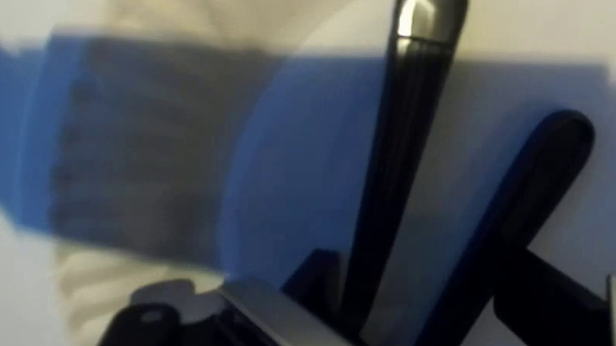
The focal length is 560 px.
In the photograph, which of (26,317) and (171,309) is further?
(26,317)

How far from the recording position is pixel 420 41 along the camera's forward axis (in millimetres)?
130

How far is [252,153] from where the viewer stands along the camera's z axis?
13.6 cm

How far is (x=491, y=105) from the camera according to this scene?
14.5cm

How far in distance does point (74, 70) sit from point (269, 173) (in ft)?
0.16

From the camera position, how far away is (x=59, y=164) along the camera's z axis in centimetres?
12.2

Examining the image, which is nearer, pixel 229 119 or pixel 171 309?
pixel 171 309

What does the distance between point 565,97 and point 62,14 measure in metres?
0.12

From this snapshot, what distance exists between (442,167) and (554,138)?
0.094ft

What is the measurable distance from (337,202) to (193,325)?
2.09 inches

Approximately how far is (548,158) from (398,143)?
0.133ft

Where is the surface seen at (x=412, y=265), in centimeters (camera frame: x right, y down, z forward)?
(2.9, 2.6, 15.7)

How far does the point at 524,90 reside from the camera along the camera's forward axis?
14.6cm

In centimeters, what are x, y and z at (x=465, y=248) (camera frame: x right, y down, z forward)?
(4.4, 2.1, 15.7)

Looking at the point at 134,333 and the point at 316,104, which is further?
the point at 316,104

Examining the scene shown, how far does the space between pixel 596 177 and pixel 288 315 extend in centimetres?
10.2

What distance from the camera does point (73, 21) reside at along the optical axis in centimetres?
11.7

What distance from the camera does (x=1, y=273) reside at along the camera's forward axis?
13.6cm

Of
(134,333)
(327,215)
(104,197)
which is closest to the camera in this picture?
(134,333)

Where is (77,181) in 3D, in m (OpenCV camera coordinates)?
(-0.050, 0.002, 0.123)

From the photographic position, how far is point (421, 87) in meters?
0.13

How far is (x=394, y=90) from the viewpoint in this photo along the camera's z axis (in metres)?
0.13

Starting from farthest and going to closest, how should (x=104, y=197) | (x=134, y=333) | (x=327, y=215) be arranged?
(x=327, y=215) → (x=104, y=197) → (x=134, y=333)
